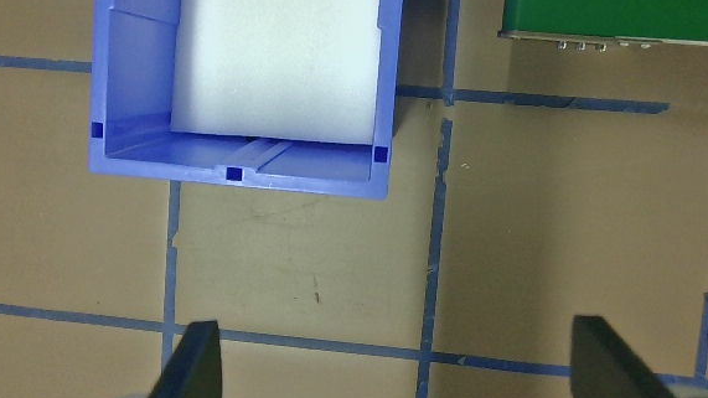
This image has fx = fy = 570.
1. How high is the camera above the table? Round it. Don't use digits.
Twenty inches.
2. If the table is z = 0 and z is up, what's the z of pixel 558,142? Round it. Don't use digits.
Zero inches.
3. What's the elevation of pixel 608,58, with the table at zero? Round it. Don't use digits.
Zero inches.
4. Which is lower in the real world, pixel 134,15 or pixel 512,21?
Pixel 512,21.
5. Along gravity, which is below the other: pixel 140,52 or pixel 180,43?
Pixel 180,43.
